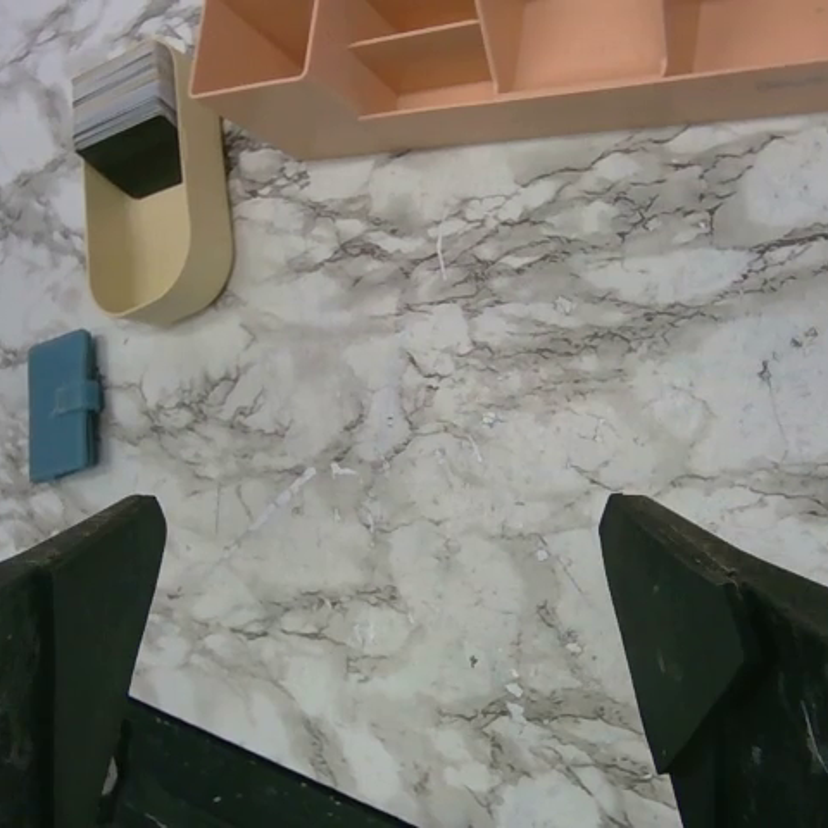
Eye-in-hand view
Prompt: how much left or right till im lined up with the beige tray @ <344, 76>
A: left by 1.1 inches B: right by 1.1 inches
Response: A

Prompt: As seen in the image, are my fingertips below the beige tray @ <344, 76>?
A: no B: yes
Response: B

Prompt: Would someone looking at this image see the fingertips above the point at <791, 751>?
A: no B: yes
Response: B

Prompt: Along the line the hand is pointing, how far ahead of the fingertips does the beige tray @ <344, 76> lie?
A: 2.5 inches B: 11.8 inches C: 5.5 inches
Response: B

